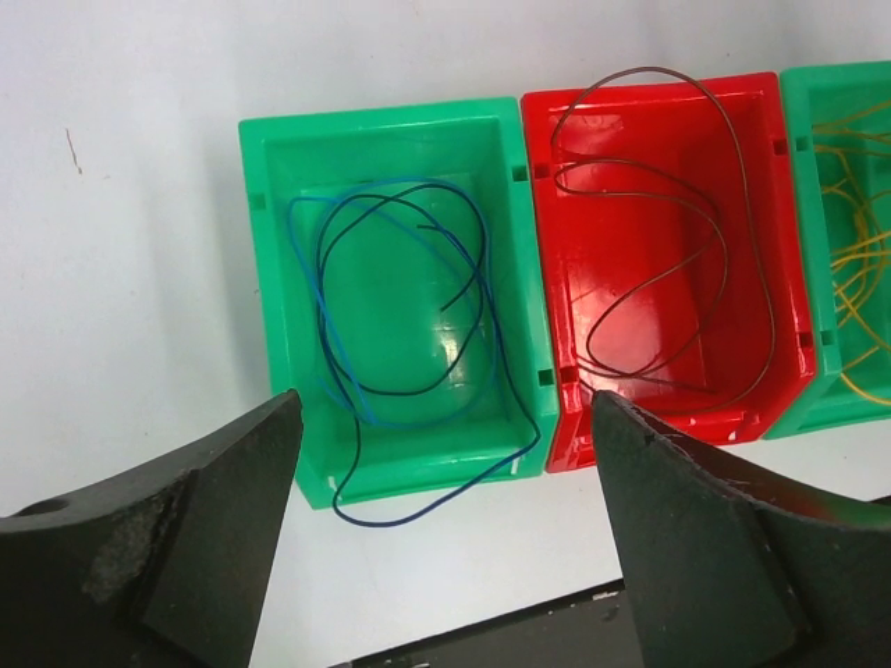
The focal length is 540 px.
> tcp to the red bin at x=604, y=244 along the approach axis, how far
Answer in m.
Roughly 0.161m
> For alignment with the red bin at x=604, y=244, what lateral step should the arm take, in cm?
9.4cm right
